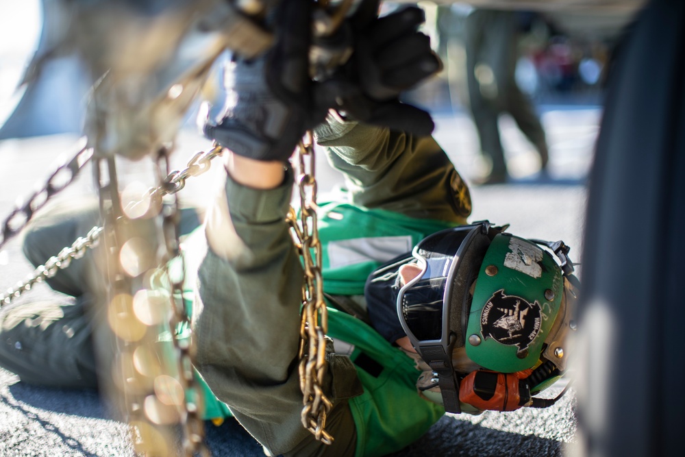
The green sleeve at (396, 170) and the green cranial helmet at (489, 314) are 29.9cm apart.
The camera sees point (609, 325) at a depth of 86.4cm.
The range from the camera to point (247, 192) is 103.1cm.
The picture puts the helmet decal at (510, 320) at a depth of 118.7cm.
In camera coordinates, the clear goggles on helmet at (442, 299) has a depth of 119.7cm.
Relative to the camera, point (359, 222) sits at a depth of 143.6cm.
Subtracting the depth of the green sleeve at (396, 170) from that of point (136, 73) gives -48.8cm.
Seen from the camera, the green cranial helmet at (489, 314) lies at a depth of 118.9cm.
